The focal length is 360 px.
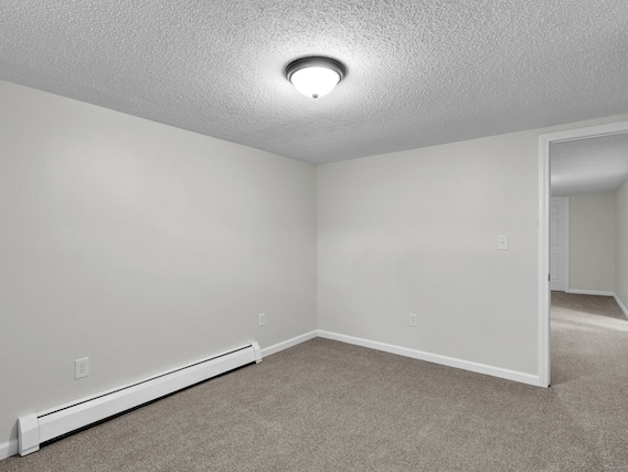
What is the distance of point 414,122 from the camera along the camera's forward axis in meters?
2.84

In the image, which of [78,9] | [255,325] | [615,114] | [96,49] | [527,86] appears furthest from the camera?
[255,325]

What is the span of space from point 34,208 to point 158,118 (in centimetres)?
107

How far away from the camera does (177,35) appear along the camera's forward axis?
1621mm

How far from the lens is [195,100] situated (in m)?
2.39

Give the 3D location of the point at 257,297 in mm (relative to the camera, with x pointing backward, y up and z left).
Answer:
(-3709, -646, 590)

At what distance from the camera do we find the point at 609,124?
2716 millimetres

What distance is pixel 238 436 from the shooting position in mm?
2239

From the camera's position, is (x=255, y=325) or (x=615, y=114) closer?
(x=615, y=114)

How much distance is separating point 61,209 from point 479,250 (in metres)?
3.38

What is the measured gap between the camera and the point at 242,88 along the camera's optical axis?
87.0 inches

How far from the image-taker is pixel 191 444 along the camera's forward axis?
214 centimetres

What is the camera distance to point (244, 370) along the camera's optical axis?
10.9 ft

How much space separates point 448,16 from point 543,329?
8.70 feet

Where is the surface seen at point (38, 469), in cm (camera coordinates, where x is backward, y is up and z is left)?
(-193, -128, 151)

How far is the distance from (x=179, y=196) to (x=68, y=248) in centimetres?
92

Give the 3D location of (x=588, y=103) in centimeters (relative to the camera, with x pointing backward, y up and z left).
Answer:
(-244, 90, -186)

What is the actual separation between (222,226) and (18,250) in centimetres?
154

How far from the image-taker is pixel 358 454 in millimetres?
2051

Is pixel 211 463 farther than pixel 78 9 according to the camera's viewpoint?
Yes

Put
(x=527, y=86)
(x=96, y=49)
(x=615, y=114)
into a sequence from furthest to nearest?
(x=615, y=114)
(x=527, y=86)
(x=96, y=49)

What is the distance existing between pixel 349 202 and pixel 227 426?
2.65 meters

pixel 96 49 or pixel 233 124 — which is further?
pixel 233 124
